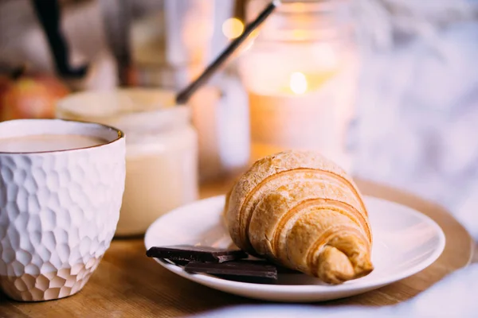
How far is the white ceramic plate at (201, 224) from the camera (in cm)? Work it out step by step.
Endpoints: (145, 248), (444, 248)
Physical size ~ 28.4 cm
Apparent size = 444 - 145 = 299 px
Focal length ~ 580 px
Distance from the camera = focal length * physical size / apparent size = 580 * 28.4 / 299 = 55.1 cm
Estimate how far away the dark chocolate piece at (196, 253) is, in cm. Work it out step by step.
Endpoints: (146, 250), (247, 256)
Physical size ~ 8.6 cm
Apparent size = sqrt((247 - 146)**2 + (256 - 250)**2) = 101 px
Distance from the camera = focal length * physical size / apparent size = 580 * 8.6 / 101 = 49.4 cm
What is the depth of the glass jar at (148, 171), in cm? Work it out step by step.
Endpoints: (126, 88), (126, 235)
Physical size ~ 17.2 cm
Apparent size = 235 - 88 = 147 px
Distance from the camera = focal length * physical size / apparent size = 580 * 17.2 / 147 = 67.9 cm
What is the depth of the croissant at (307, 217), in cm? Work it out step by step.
Endpoints: (223, 218), (368, 218)
Physical size ~ 12.2 cm
Apparent size = 368 - 223 = 145 px
Distance from the camera = focal length * physical size / apparent size = 580 * 12.2 / 145 = 48.8 cm
